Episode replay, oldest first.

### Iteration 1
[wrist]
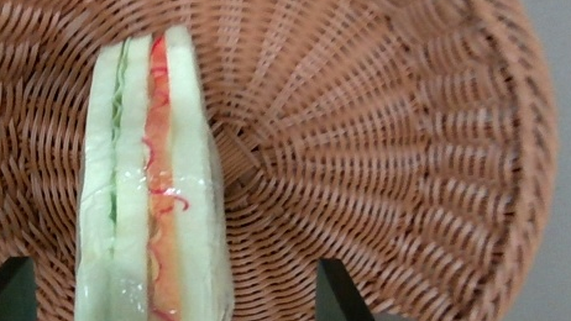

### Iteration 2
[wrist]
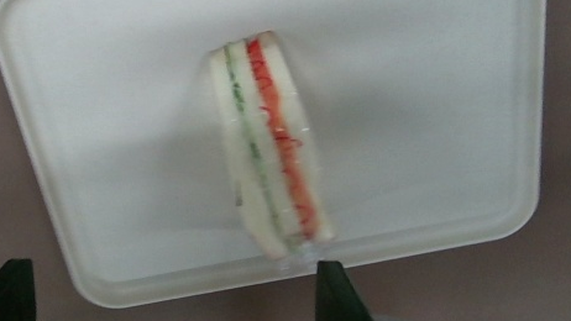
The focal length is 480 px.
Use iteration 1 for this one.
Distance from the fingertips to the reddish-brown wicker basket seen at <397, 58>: 0.16 metres.
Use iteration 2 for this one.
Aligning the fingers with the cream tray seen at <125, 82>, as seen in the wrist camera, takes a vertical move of 0.04 metres up.
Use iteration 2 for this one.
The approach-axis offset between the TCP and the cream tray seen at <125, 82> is 0.19 metres.
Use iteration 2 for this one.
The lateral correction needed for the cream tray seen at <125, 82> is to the left.
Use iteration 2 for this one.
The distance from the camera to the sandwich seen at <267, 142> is 0.29 metres.
